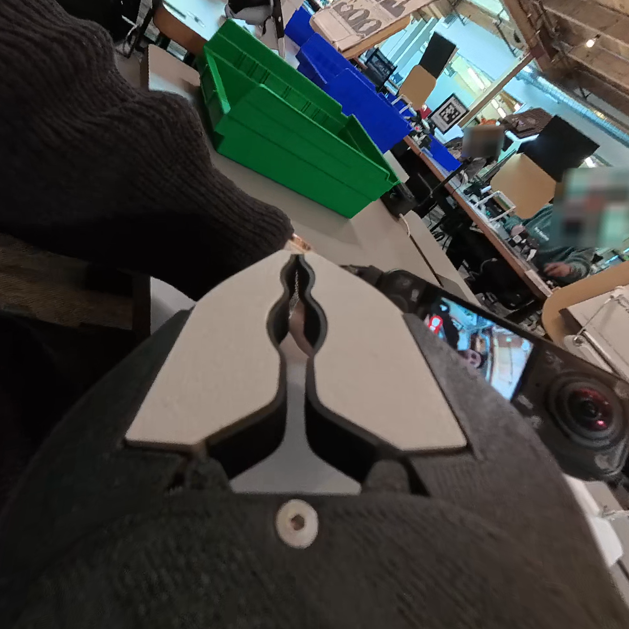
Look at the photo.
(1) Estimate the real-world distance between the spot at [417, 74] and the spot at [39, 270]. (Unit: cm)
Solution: About 278.3 cm, straight-line.
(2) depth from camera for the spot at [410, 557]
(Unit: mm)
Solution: Looks like 52 mm.
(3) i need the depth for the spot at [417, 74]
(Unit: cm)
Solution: Looks like 253.9 cm.
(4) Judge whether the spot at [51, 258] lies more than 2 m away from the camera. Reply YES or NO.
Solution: NO.
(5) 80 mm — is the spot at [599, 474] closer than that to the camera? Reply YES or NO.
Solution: NO.
